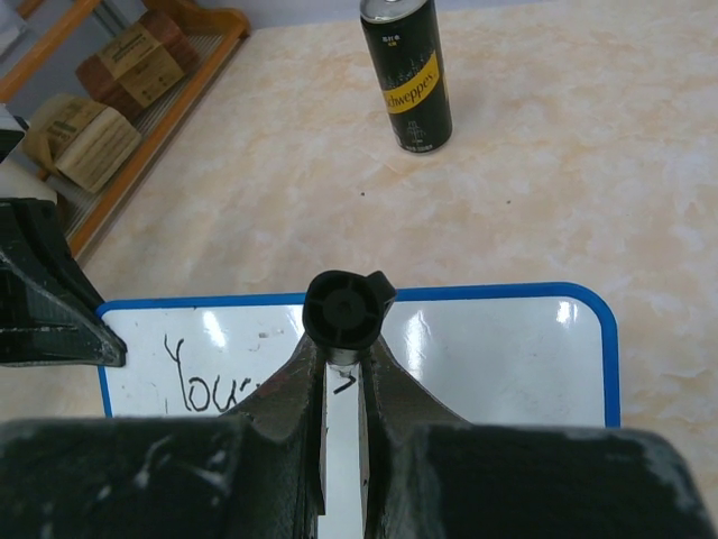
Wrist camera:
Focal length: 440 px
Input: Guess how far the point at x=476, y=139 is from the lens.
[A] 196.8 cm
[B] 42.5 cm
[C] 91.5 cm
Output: B
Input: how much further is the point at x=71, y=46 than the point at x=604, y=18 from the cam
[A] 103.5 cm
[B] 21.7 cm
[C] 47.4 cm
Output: B
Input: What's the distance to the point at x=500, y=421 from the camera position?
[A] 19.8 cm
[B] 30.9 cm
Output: A
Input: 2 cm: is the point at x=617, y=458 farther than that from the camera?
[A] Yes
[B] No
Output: A
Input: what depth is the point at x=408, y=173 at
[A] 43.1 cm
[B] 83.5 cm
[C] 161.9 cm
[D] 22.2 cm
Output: A
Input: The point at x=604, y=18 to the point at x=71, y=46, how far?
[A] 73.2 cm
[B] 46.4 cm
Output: A
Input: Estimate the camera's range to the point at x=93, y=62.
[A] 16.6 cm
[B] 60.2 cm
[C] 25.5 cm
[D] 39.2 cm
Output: B
